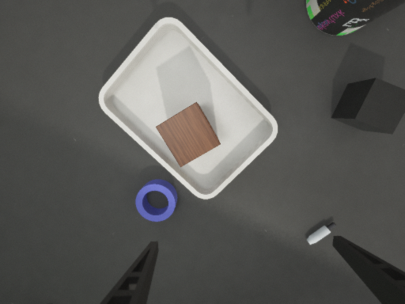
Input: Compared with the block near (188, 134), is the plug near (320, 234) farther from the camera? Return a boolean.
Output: true
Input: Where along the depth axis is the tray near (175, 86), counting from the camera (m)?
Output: 0.244
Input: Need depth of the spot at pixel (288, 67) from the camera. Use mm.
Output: 240
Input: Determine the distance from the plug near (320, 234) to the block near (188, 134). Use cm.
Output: 21.4
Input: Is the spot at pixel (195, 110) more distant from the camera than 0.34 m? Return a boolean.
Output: false
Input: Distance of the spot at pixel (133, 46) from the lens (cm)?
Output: 24.0
